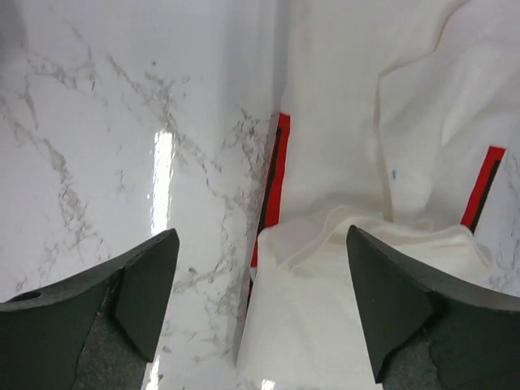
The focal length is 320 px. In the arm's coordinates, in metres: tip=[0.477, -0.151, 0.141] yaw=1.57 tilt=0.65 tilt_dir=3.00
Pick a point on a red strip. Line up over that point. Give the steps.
Red strip: at (496, 153)
Where the gripper would land: (246, 184)
Gap right in the image ~ 0.224 m
Gap up in the image ~ 0.023 m
Image right, in the arm's axes = (cos(yaw), sin(yaw)) = (cos(1.57), sin(1.57)) = (0.001, 1.000)
Image up, in the arm's axes = (-sin(yaw), cos(yaw)) = (-1.000, 0.001)
Move = gap right * image right + gap up * image up = 0.224 * (0.001, 1.000) + 0.023 * (-1.000, 0.001) = (-0.023, 0.224) m
New position = tip + move = (0.477, -0.151) + (-0.023, 0.224) = (0.454, 0.073) m
Length of the move = sqrt((-0.023)**2 + 0.224**2) = 0.225 m
Already lined up (within 0.02 m)? 0.225 >= 0.02, so no
